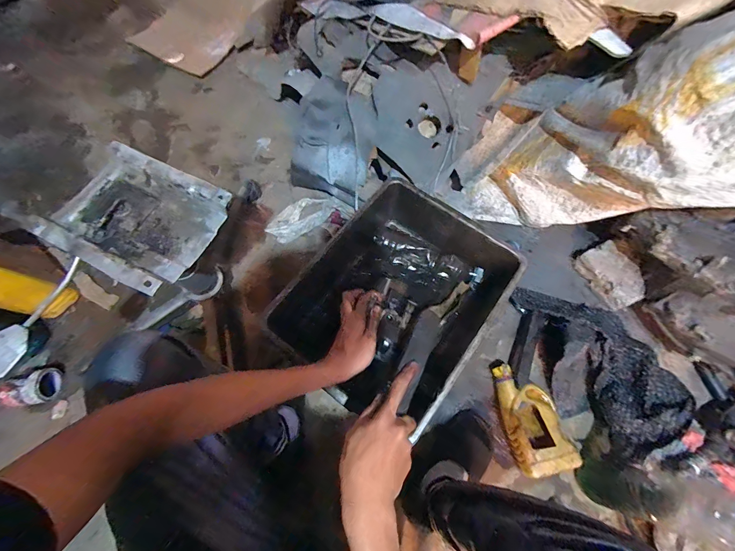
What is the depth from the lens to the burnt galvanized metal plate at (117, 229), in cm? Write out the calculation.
Edges: (28, 229), (230, 193)
Physical size across the view ≈ 29.5 cm
Apparent size = √((230 − 28)² + (229 − 193)²) = 205 px
Focal length ≈ 320 px
Distance = focal length × physical size ÷ apparent size = 320 × 29.5 ÷ 205 = 46.0 cm
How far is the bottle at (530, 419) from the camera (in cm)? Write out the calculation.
Edges: (497, 359), (555, 474)
Physical size across the view ≈ 29.2 cm
Apparent size = √((555 − 497)² + (474 − 359)²) = 129 px
Distance = focal length × physical size ÷ apparent size = 320 × 29.2 ÷ 129 = 72.4 cm
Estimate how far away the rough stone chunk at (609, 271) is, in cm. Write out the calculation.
Edges: (587, 250), (638, 301)
Physical size across the view ≈ 19.1 cm
Apparent size = √((638 − 587)² + (301 − 250)²) = 72 px
Distance = focal length × physical size ÷ apparent size = 320 × 19.1 ÷ 72 = 84.9 cm
